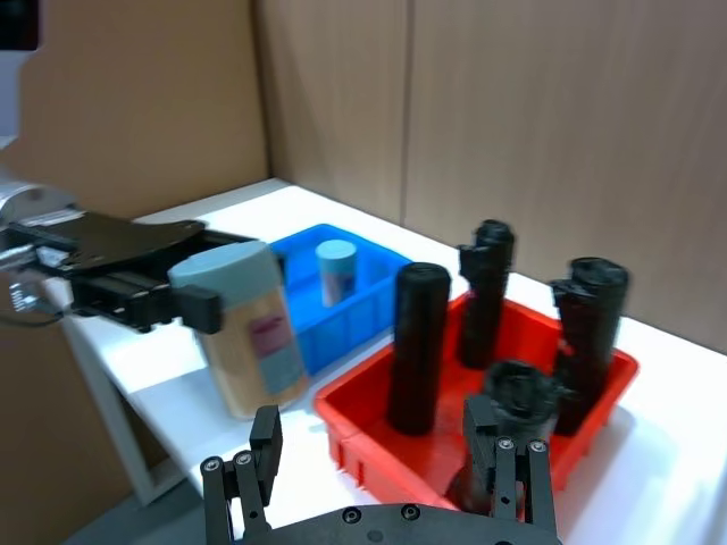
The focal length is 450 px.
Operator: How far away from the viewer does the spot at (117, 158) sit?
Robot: 757mm
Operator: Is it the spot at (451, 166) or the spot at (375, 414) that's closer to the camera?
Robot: the spot at (375, 414)
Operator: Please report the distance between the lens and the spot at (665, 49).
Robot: 443mm
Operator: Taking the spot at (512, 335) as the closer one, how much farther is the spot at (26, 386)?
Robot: 286mm
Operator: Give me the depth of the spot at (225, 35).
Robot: 810mm
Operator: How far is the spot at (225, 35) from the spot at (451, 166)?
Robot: 491mm
